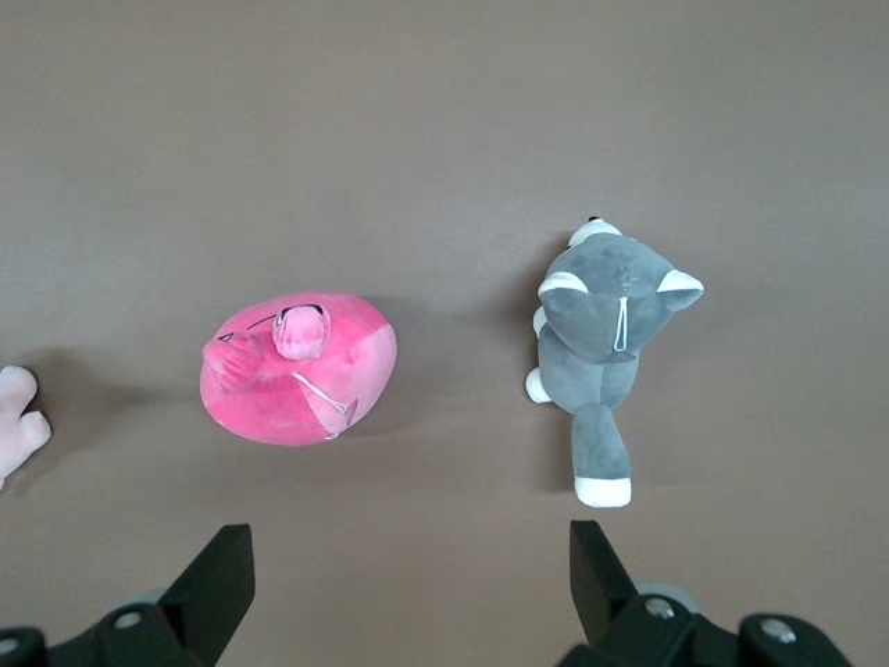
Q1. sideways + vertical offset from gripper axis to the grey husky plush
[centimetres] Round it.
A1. right: 15, up: 6

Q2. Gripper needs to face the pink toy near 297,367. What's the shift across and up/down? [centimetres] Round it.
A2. left: 11, up: 0

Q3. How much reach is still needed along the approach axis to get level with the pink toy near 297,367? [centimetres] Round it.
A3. 28

